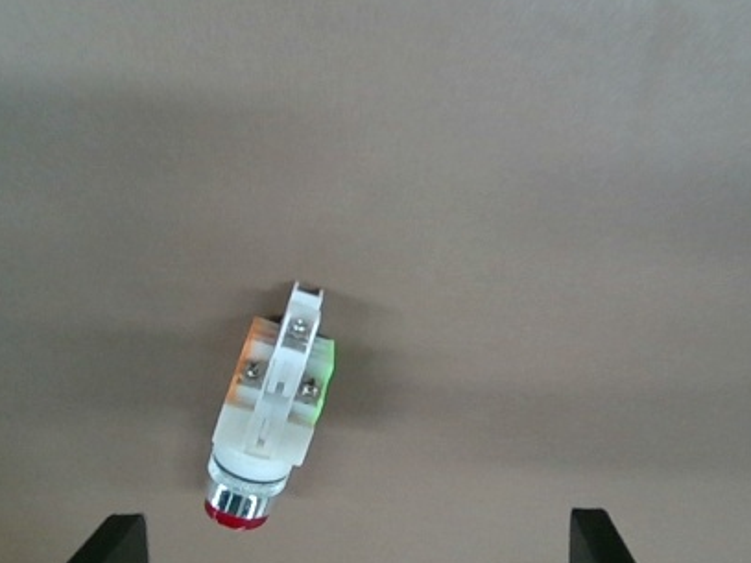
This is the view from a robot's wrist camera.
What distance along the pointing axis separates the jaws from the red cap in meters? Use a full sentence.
Counting only the direction the gripper points, the red cap is ahead of the jaw tips by 0.072 metres.
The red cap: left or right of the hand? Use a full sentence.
To reach the red cap, the hand has to go left.
